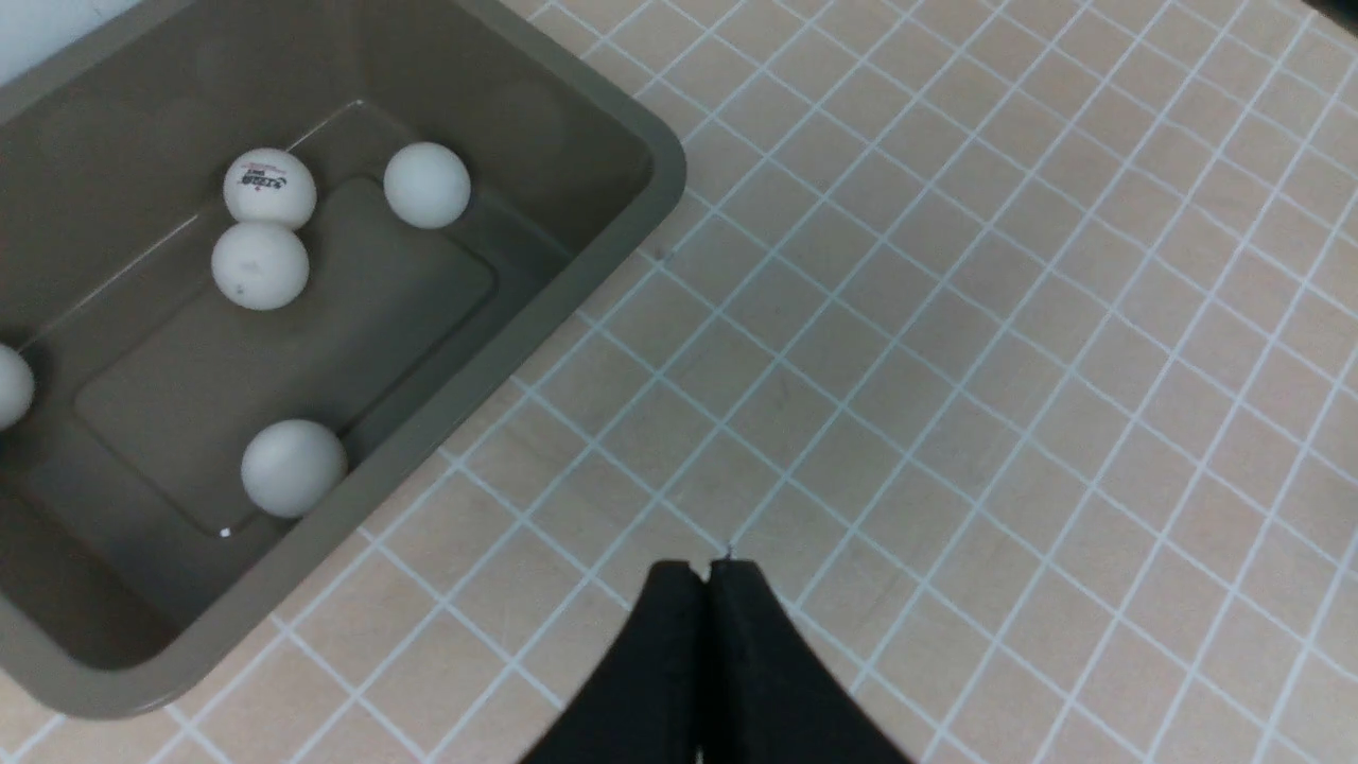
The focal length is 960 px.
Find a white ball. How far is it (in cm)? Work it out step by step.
Location: (427, 181)
Endpoints: (384, 185), (470, 185)
Size in the image = 470 - 384 = 86 px
True size: about 4.0 cm
Depth = focal length * true size / size in the image = 960 * 4.0 / 86 = 44.7 cm
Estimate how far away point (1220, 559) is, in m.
0.460
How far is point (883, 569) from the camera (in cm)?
43.5
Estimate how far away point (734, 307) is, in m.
0.485
